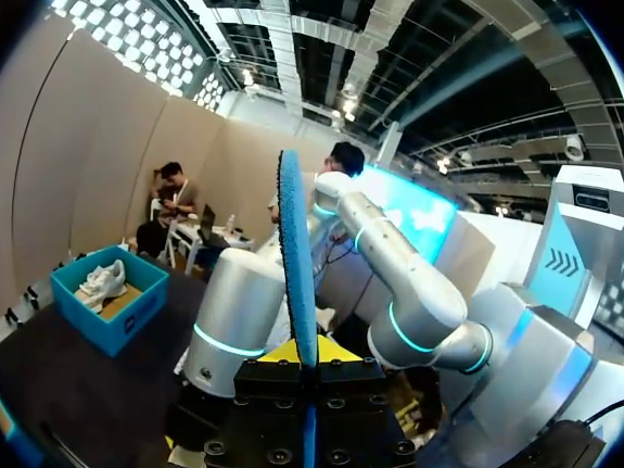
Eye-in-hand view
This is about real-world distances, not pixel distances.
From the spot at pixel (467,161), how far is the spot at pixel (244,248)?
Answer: About 20.7 ft apart.
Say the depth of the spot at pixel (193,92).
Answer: That's 15.9 ft.
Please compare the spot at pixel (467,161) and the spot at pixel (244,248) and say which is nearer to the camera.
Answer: That would be the spot at pixel (244,248).
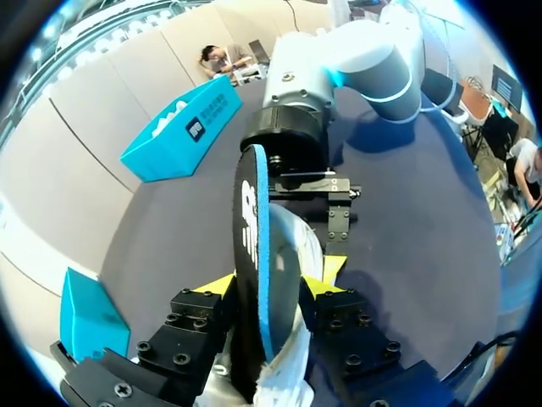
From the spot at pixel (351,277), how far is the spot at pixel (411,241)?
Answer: About 0.3 ft apart.
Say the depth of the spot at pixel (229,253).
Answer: That's 0.8 ft.
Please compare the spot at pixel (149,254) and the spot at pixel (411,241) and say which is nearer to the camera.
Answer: That would be the spot at pixel (411,241).
